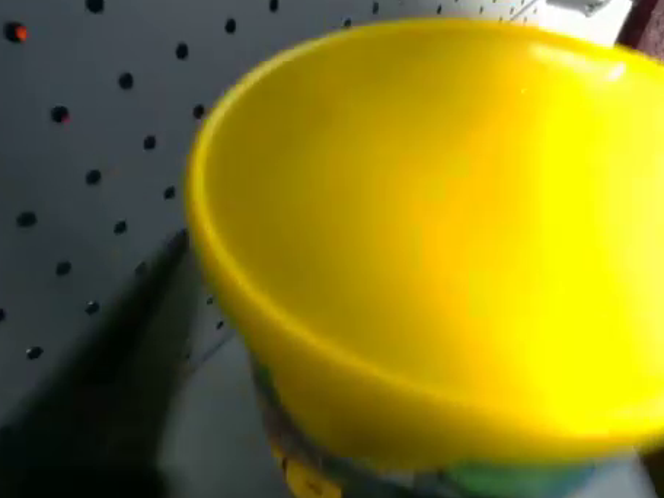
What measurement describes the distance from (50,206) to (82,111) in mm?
36

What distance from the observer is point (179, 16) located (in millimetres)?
186

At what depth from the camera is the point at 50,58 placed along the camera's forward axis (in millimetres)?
155

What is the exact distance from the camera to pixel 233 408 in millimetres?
255

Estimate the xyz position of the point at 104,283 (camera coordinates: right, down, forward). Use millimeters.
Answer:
(-96, 15, 203)

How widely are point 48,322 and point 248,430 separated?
0.360 ft

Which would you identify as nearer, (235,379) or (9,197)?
(9,197)

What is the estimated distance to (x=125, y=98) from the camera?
181mm

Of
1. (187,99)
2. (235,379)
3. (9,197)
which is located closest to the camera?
(9,197)

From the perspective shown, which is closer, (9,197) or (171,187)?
(9,197)

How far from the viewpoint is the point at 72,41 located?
0.159 metres

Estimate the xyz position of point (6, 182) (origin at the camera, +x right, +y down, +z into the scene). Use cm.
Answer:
(-10.6, -2.1, 15.9)

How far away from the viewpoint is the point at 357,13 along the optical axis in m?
0.273

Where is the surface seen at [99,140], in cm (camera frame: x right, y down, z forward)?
(-8.5, -4.0, 17.9)

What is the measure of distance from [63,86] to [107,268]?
7.4cm

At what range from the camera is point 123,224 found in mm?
203

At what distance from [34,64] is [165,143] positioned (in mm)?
57

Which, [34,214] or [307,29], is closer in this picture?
[34,214]

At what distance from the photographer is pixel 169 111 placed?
19.9 cm

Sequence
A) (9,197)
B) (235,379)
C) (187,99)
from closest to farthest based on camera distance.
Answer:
(9,197), (187,99), (235,379)

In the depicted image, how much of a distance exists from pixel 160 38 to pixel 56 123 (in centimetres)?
5.0

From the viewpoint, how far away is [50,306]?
0.619 feet

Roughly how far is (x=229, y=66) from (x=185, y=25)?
0.028m
